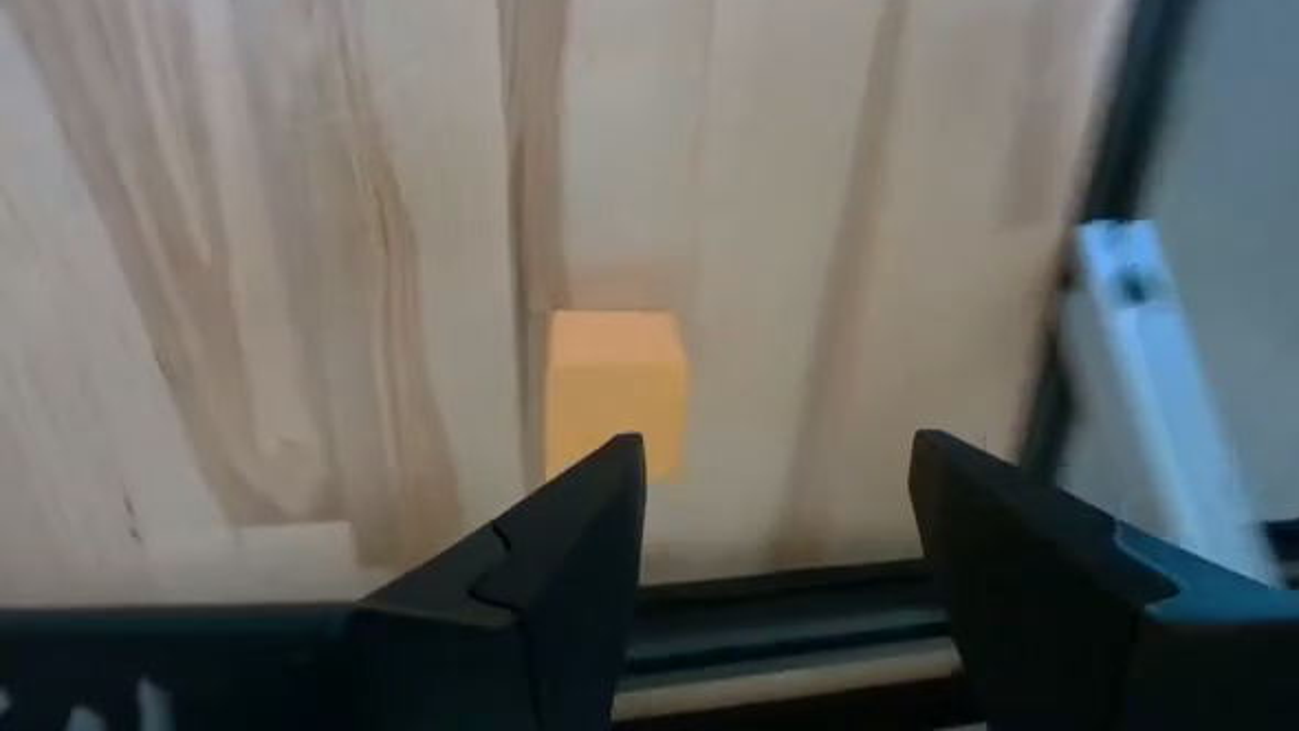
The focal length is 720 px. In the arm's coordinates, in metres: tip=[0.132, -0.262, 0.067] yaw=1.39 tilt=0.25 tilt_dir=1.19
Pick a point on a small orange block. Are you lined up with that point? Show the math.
Small orange block: at (613, 388)
Where the gripper would land: (681, 307)
Gap right in the image ≈ -0.020 m
Gap up in the image ≈ -0.008 m
Image right, in the arm's axes = (cos(yaw), sin(yaw)) = (cos(1.39), sin(1.39)) = (0.180, 0.984)
Image up, in the arm's axes = (-sin(yaw), cos(yaw)) = (-0.984, 0.180)
Move = gap right · image right + gap up · image up = -0.020 · (0.180, 0.984) + (-0.008) · (-0.984, 0.180) = (0.004, -0.021) m
New position = tip + move = (0.132, -0.262) + (0.004, -0.021) = (0.136, -0.283) m
Distance to move = √(0.004² + (-0.021)²) = 0.021 m
Lined up (within 0.02 m)? 0.021 ≥ 0.02, so no
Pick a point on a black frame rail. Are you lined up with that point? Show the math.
Black frame rail: at (883, 597)
Where the gripper would land: (681, 307)
Gap right in the image ≈ 0.059 m
Gap up in the image ≈ -0.096 m
Image right, in the arm's axes = (cos(yaw), sin(yaw)) = (cos(1.39), sin(1.39)) = (0.180, 0.984)
Image up, in the arm's axes = (-sin(yaw), cos(yaw)) = (-0.984, 0.180)
Move = gap right · image right + gap up · image up = 0.059 · (0.180, 0.984) + (-0.096) · (-0.984, 0.180) = (0.105, 0.041) m
New position = tip + move = (0.132, -0.262) + (0.105, 0.041) = (0.237, -0.221) m
Distance to move = √(0.105² + 0.041²) = 0.113 m
Lined up (within 0.02 m)? 0.113 ≥ 0.02, so no
